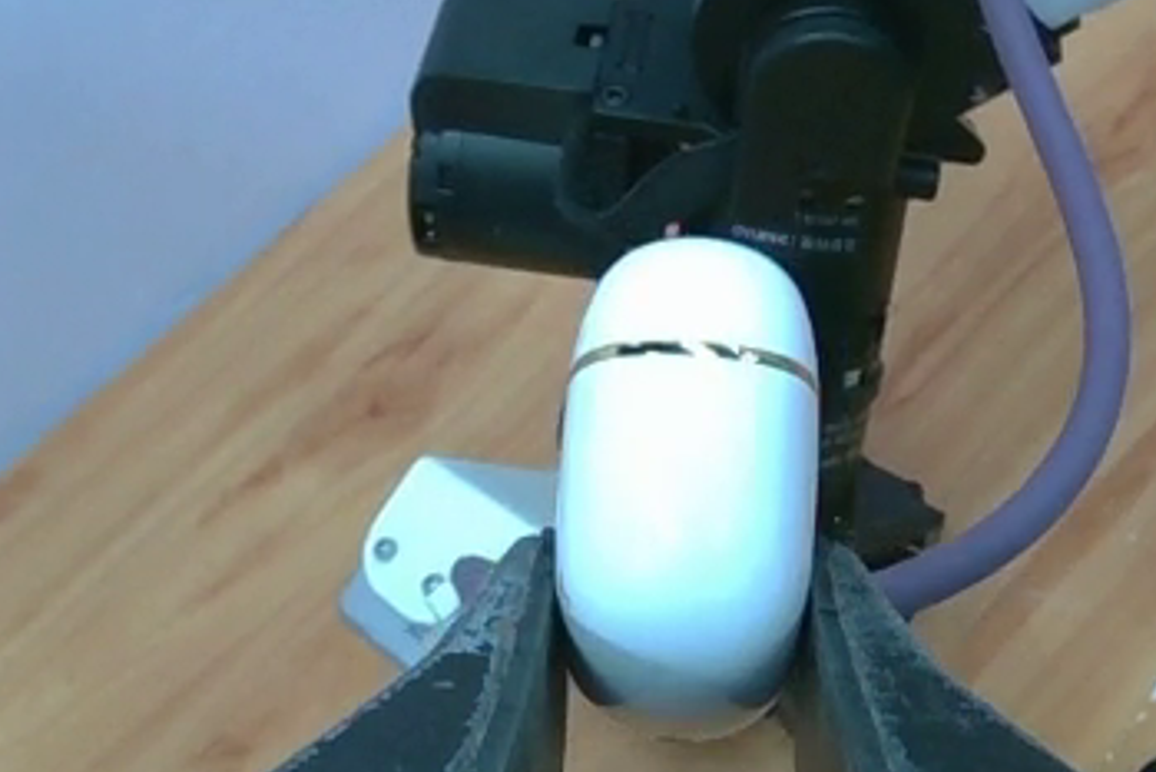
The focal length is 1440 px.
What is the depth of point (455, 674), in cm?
10.4
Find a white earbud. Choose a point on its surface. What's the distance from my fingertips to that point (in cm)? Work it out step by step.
Where the fingertips would meet: at (688, 566), depth ≈ 14.9 cm
White earbud: at (690, 432), depth ≈ 11.6 cm
Ahead = object depth - fingertip depth = 11.6 - 14.9 = -3.3 cm
Right of the fingertips ≈ 0.1 cm
Down from the fingertips ≈ -1.5 cm
Distance = √(ahead² + right² + down²) = √((-3.3)² + 0.1² + (-1.5)²) = 3.6 cm
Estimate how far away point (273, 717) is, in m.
0.545
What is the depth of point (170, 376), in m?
0.692
